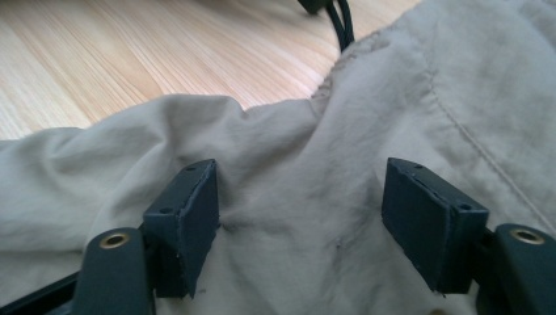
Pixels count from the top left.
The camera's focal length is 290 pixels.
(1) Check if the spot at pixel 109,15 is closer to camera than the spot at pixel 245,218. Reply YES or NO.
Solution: NO
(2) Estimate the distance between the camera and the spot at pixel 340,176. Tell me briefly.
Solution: Approximately 138 mm.
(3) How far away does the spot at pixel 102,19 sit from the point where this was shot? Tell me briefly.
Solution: Estimated at 215 mm.
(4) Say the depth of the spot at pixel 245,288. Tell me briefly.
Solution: 106 mm, roughly.
